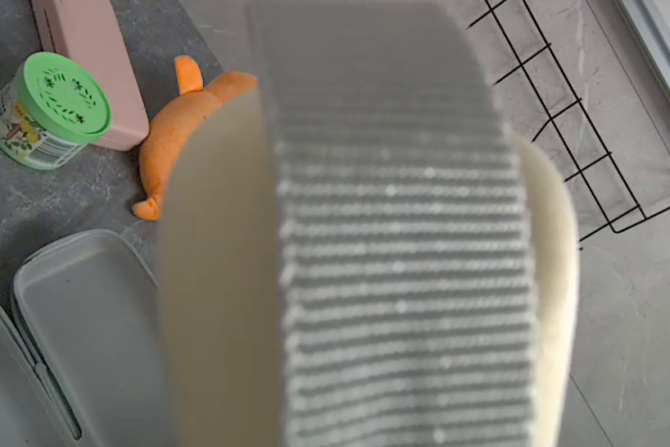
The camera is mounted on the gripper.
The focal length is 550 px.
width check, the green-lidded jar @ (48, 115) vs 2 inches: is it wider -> yep
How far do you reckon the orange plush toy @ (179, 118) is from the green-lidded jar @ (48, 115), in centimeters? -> about 14.3 centimeters
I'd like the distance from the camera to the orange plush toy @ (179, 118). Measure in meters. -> about 0.517 meters
